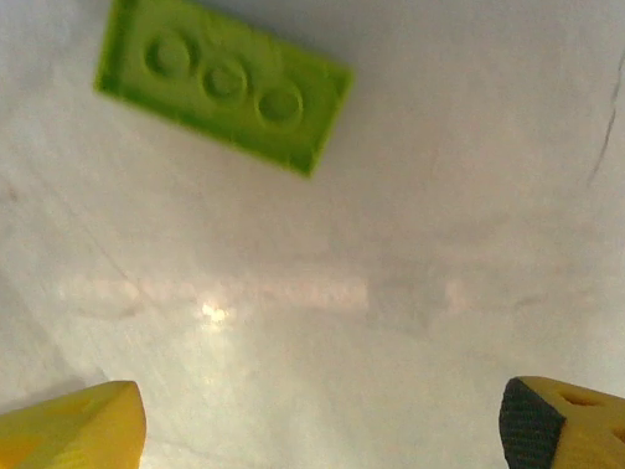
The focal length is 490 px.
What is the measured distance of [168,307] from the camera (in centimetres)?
17.3

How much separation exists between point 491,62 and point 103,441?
0.129 metres

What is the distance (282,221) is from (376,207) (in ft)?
0.100

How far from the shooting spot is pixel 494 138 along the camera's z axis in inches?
5.63

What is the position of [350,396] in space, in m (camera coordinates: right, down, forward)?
(0.014, 0.061, 0.186)

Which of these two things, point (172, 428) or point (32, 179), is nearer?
point (32, 179)

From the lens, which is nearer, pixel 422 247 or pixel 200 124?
pixel 200 124

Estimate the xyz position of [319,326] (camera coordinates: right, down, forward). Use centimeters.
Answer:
(0.2, 3.3, 17.4)

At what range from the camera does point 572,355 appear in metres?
0.174

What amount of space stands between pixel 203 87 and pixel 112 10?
0.029 metres

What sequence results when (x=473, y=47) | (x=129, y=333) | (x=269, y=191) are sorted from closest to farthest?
(x=473, y=47) < (x=269, y=191) < (x=129, y=333)

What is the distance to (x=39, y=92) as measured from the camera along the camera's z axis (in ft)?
0.470

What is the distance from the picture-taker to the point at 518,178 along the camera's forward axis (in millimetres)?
148

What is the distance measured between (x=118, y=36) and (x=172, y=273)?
77mm

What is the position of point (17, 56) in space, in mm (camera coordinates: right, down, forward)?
(-85, -52, 139)

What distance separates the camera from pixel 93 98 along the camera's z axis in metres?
0.144

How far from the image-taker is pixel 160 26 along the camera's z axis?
0.414 feet

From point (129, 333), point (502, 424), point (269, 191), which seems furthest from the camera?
point (129, 333)

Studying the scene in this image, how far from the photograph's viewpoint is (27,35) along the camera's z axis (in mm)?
137

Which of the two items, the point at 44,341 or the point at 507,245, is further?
the point at 44,341

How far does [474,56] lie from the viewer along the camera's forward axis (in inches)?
5.27
